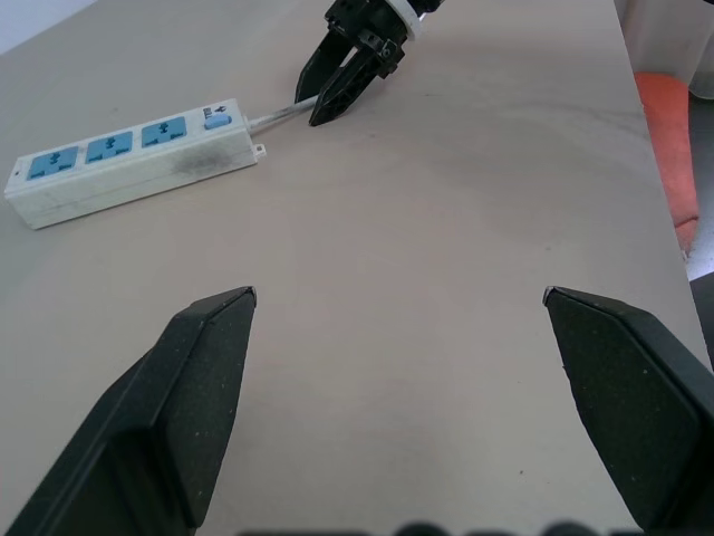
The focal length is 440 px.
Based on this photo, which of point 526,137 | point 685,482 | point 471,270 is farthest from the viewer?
point 526,137

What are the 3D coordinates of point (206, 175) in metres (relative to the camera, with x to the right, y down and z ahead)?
(-0.112, -0.070, 0.328)

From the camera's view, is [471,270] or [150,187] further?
[150,187]

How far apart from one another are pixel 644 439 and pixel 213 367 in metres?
0.071

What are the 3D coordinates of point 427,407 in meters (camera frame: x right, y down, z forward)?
(0.031, 0.060, 0.193)

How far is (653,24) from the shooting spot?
3.134 feet

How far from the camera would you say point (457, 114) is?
1.139 feet

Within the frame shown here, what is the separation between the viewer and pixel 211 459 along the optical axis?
0.073 meters

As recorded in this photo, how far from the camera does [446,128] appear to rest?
336 mm

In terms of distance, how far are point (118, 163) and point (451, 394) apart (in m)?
0.273

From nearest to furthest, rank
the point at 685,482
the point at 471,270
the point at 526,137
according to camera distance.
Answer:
the point at 685,482 < the point at 471,270 < the point at 526,137

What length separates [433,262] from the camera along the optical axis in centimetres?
25.0

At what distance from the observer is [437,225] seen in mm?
270

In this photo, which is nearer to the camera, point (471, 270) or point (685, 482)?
point (685, 482)

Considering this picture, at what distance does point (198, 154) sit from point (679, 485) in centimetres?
32.6

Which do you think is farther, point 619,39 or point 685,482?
point 619,39

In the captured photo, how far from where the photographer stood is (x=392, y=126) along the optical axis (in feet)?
1.133

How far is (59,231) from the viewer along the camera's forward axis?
0.310 metres

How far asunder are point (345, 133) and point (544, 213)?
0.164 metres

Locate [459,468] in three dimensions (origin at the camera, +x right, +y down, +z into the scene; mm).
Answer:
(40, 79, 174)

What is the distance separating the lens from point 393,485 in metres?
0.173

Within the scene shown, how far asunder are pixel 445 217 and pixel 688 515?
0.732 ft

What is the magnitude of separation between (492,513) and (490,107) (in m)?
0.295
